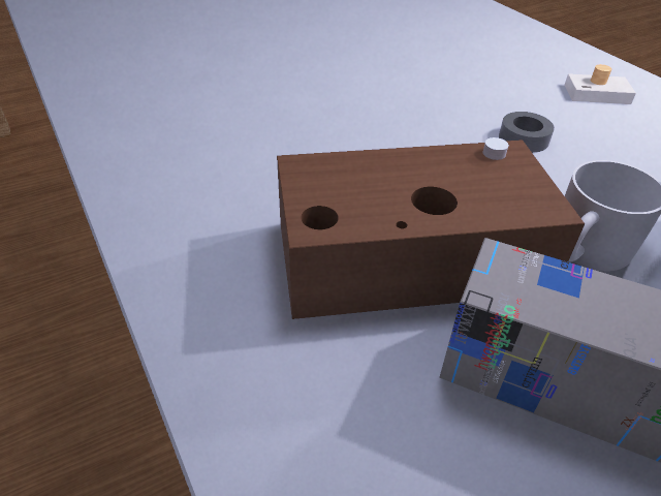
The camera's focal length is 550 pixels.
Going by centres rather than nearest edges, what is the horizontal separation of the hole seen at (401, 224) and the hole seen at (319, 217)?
2.3 inches
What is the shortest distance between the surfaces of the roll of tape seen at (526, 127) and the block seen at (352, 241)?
4.1 inches
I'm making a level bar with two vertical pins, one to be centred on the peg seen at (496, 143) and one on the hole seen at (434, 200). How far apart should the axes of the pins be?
3.4 inches
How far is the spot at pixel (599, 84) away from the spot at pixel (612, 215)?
13.0 inches
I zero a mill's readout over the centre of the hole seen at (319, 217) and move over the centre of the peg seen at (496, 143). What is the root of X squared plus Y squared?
6.5 inches
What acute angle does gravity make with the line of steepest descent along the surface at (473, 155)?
90°
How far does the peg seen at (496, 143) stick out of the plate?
0.4 inches
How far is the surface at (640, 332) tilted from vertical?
90°
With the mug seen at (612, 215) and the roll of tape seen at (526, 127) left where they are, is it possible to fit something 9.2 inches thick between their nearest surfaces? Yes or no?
No
